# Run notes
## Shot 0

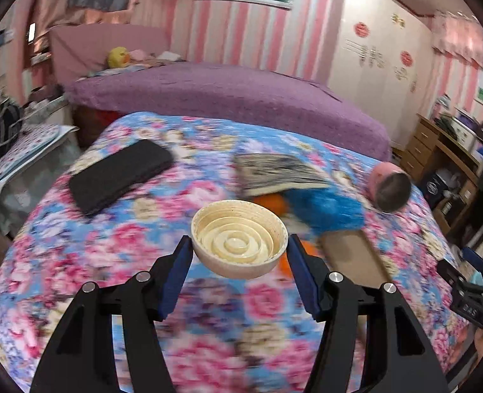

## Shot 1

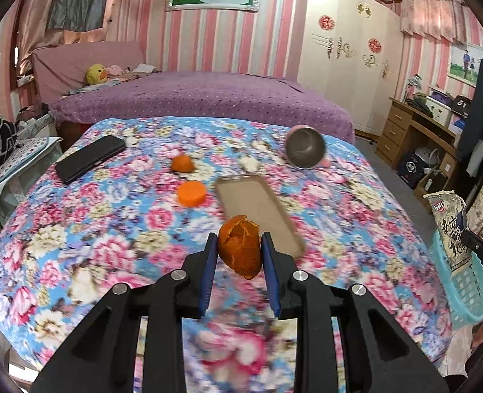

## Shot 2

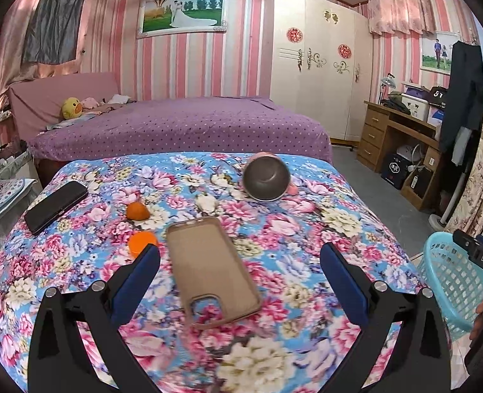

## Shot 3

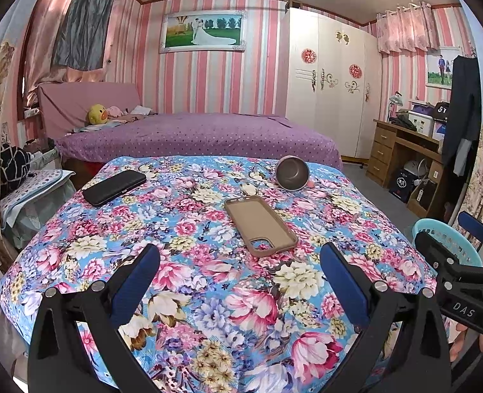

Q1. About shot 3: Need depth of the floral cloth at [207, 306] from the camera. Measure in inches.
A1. The distance from the camera to the floral cloth at [207, 306] comes out to 7.1 in.

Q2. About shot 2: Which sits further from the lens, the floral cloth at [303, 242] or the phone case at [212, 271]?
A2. As for the phone case at [212, 271] and the floral cloth at [303, 242], the farther away is the floral cloth.

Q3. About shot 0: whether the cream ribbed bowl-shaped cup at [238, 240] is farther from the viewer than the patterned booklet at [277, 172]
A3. No.

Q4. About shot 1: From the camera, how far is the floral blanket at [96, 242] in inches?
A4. The floral blanket at [96, 242] appears at a camera distance of 6.8 in.

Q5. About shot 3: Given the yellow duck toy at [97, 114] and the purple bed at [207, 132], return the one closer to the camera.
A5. Looking at the yellow duck toy at [97, 114] and the purple bed at [207, 132], what sits nearer the lens is the purple bed.

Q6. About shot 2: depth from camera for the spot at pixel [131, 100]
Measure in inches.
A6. The depth of the spot at pixel [131, 100] is 88.2 in.

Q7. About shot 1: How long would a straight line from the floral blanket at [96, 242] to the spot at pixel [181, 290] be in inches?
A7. The distance separating the floral blanket at [96, 242] and the spot at pixel [181, 290] is roughly 6.9 in.

